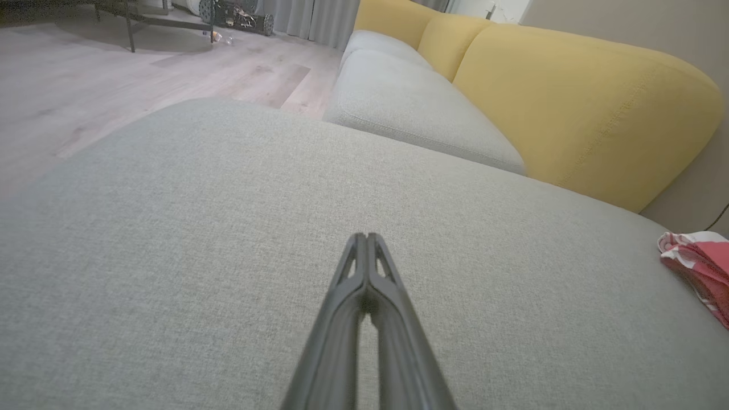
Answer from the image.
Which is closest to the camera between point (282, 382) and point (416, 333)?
point (416, 333)
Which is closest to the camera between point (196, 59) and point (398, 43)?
point (196, 59)
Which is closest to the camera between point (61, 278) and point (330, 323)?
point (330, 323)
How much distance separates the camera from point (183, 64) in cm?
153.2 centimetres
